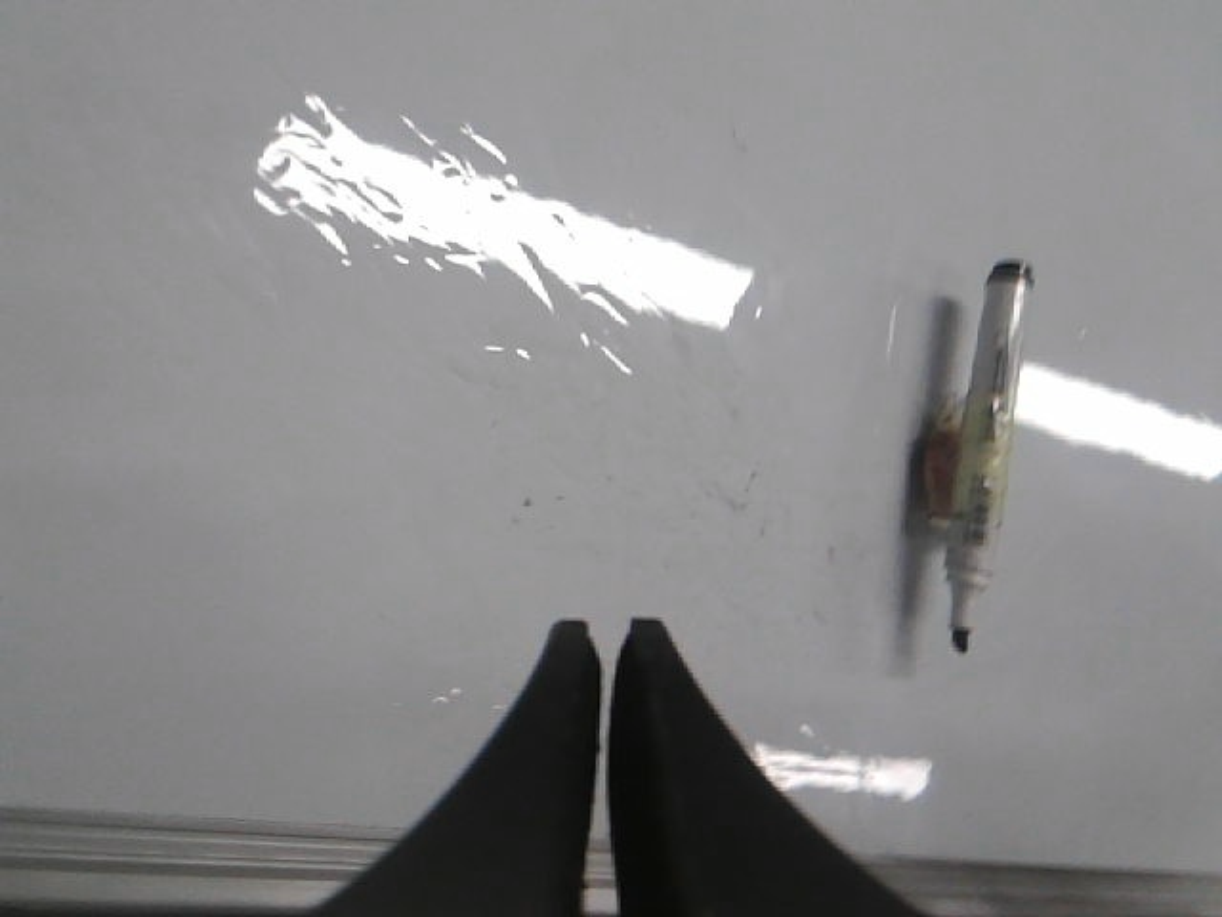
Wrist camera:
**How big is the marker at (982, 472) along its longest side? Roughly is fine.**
My estimate is 13 centimetres.

